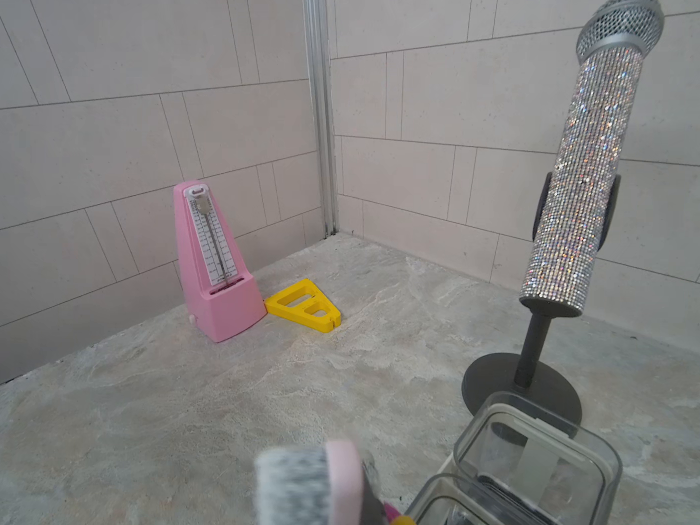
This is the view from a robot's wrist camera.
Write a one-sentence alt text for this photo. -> A pink metronome, a yellow plastic piece and a sparkly microphone on a stand sit on a grey marbled surface in front of tiled walls, with a blurry brush in the foreground.
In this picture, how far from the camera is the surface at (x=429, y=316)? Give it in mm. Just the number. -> 516
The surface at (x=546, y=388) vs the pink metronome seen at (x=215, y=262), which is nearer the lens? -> surface at (x=546, y=388)
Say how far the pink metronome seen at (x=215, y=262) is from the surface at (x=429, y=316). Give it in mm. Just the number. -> 324
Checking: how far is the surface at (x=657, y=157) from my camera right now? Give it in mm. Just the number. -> 400
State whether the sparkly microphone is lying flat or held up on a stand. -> Held up on a stand
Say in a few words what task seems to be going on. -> Moving a bristled brush with a gripper
